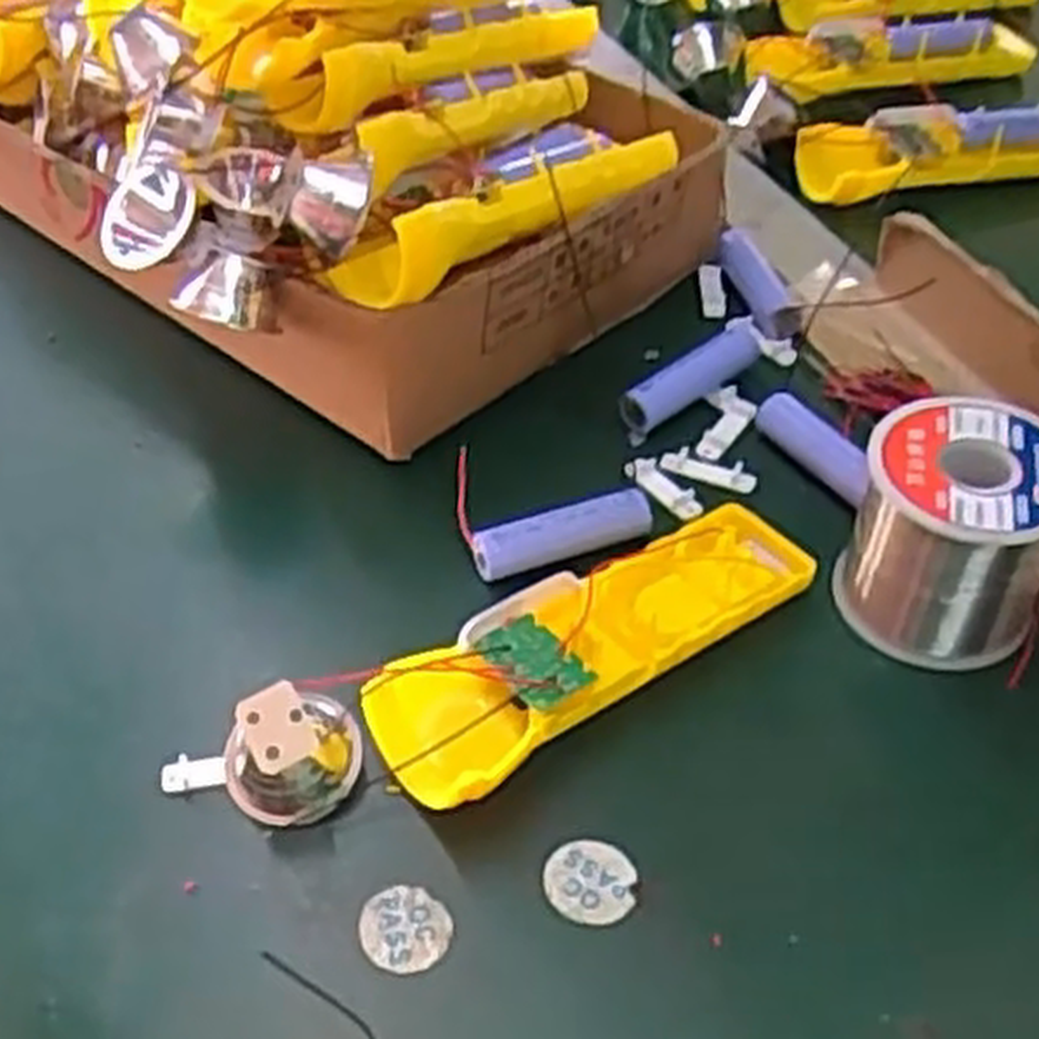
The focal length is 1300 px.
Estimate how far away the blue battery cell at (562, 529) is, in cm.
47.5
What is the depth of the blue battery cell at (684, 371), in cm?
54.4
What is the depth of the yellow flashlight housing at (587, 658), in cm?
43.1
